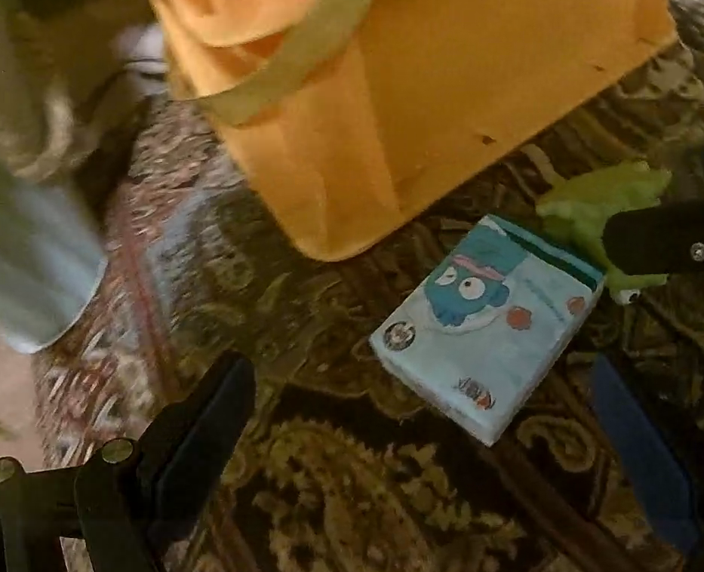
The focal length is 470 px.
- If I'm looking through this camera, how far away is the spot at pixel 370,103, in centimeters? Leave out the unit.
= 15.0
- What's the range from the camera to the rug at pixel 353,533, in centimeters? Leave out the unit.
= 14.5
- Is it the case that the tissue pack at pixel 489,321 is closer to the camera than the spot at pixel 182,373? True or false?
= true
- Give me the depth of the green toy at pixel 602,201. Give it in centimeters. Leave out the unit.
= 14.9
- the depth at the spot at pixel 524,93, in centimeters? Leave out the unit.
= 20.8
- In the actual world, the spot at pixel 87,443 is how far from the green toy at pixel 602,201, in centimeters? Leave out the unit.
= 24.8
